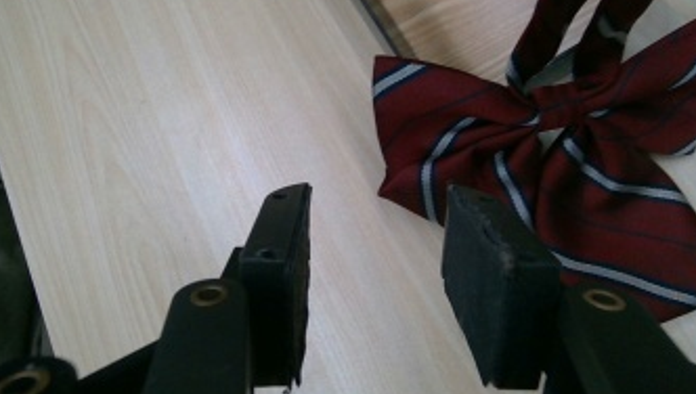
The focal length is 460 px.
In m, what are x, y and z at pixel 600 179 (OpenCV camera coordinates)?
(0.100, -0.007, 0.182)

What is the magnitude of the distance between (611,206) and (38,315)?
36.9 cm

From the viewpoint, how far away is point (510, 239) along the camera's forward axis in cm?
7.7

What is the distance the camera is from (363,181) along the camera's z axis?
0.702ft

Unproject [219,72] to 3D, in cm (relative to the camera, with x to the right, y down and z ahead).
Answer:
(-6.9, -6.6, 23.8)

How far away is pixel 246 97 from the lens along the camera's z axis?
0.23 m

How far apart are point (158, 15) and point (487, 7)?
0.582 ft

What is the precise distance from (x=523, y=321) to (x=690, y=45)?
138mm

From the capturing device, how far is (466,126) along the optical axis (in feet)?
0.57

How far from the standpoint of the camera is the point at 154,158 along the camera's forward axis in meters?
0.24

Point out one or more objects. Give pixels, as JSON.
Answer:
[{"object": "bow tie", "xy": [569, 172]}]

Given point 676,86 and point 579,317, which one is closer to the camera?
point 579,317

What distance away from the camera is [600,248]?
181mm

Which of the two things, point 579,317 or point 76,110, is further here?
point 76,110

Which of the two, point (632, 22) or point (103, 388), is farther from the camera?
point (632, 22)

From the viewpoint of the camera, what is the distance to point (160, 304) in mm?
227

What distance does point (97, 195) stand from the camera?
0.24 m

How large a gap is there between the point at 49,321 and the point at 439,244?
0.21 meters
